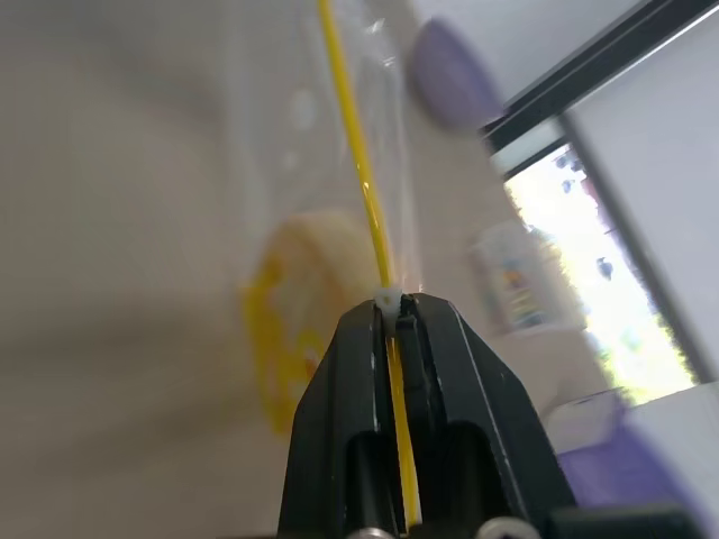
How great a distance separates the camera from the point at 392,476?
0.064 m

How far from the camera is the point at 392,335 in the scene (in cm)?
8.9

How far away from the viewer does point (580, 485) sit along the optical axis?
27.0cm

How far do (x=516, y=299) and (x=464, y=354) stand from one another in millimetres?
312

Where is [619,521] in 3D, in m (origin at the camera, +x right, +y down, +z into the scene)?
(0.030, 0.029, 0.050)

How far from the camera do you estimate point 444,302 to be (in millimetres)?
86

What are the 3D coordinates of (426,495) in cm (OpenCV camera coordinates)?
(1.1, 3.3, 6.6)

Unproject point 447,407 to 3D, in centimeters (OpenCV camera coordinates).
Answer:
(1.3, 2.0, 6.4)

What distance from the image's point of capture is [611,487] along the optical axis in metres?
0.264

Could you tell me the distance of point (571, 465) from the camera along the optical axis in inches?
10.72

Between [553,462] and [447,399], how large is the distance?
0.052 feet

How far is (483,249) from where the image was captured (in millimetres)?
380

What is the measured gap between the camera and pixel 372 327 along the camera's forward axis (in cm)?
8.2

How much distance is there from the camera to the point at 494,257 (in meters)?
0.374
